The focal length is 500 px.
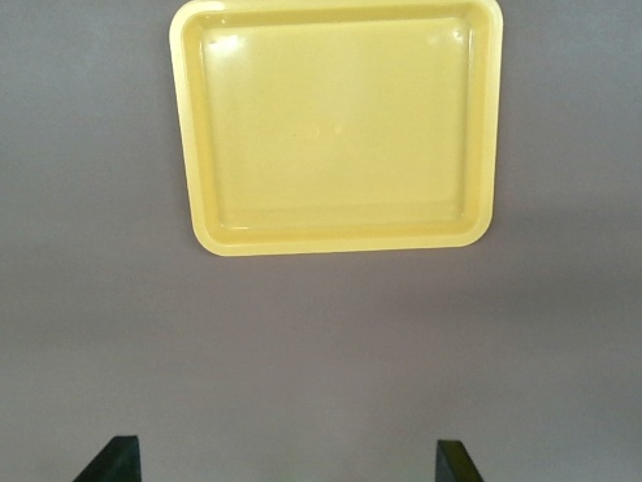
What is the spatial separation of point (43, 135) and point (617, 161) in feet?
2.127

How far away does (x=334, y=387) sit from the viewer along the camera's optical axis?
64.9 centimetres

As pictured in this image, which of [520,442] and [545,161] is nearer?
[545,161]

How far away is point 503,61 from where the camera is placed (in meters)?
0.541

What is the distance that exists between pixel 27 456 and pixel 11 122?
1.486ft

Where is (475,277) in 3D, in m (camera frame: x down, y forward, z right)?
(0.044, 0.606, 0.187)

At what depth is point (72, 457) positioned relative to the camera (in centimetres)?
68.4

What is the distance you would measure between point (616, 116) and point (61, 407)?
772 millimetres

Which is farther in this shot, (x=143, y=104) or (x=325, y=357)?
(x=325, y=357)

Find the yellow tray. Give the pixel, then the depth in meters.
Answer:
[335, 121], 0.561 meters

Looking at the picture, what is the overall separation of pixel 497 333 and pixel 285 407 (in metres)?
0.291

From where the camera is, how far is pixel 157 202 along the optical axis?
23.13 inches

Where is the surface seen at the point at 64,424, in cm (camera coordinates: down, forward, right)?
(24.9, 66.9, -34.9)

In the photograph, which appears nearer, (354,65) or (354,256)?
(354,65)

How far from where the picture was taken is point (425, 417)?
2.163ft

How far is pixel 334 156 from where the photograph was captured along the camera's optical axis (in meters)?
0.571

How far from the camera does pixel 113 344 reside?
0.637m

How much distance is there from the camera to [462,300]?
615 mm
